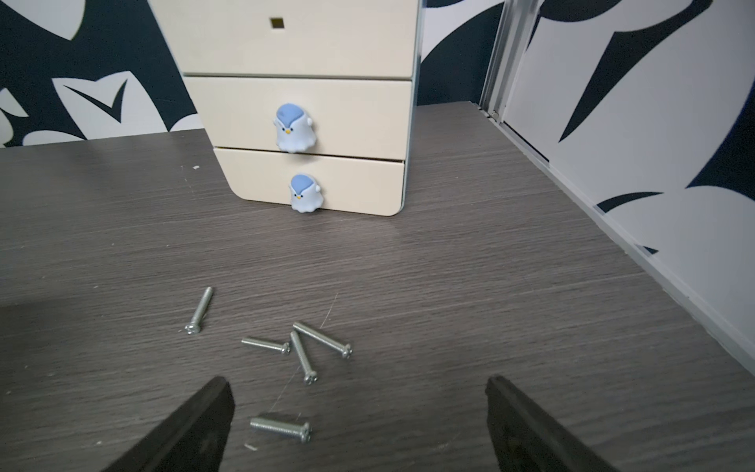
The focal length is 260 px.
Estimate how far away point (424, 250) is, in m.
0.22
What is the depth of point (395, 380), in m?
0.15
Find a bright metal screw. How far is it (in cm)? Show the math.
Pixel: (268, 425)
Edge pixels: (251, 426), (310, 433)
Apparent size = √((310 − 251)² + (433 − 426)²) = 59 px
Physical size ≈ 3.2 cm
Distance from the camera = focal length × physical size ÷ apparent size = 260 × 3.2 ÷ 59 = 14.1 cm
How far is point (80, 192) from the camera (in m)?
0.29
